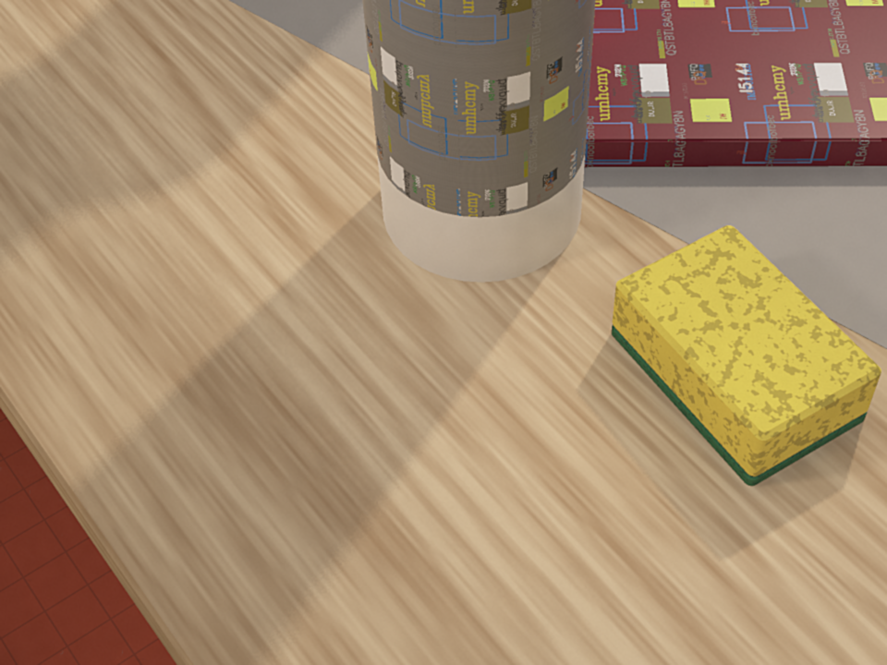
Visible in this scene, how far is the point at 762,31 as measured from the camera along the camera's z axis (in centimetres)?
66.2

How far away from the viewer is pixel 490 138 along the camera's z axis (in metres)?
0.53

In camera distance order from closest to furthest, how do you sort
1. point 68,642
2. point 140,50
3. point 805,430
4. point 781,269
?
point 805,430 < point 781,269 < point 140,50 < point 68,642

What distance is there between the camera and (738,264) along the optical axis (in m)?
0.55

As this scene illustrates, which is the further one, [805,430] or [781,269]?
[781,269]

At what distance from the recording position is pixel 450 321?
22.81 inches

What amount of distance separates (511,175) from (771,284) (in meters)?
0.11

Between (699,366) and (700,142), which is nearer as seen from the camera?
(699,366)

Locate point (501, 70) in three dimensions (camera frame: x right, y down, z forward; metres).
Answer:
(0.021, -0.094, 0.502)

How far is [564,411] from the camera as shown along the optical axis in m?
0.55

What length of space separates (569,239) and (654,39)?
12.4 centimetres

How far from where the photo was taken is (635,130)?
0.62 m

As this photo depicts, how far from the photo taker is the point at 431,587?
503mm

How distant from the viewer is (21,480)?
1471 millimetres

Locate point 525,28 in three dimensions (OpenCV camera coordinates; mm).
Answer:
(29, -107, 489)

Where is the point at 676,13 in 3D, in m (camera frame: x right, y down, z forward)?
(0.112, -0.154, 0.672)

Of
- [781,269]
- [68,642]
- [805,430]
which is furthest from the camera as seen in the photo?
[68,642]

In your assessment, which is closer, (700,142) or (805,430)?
(805,430)

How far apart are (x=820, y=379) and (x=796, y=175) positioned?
143mm

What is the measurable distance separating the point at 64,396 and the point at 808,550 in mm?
295

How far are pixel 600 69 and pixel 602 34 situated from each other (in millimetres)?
25

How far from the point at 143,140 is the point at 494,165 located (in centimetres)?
19.8

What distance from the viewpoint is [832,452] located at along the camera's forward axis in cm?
53.3
